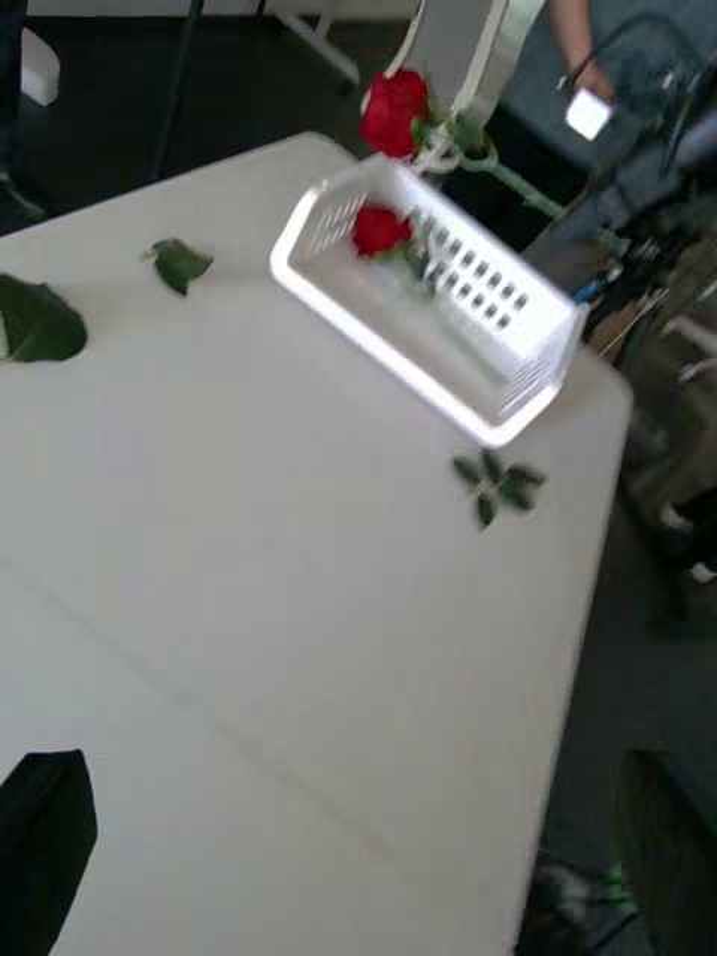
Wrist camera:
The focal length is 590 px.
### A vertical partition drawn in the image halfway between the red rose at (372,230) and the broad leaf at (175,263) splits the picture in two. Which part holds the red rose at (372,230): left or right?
right

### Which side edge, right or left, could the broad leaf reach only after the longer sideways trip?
right

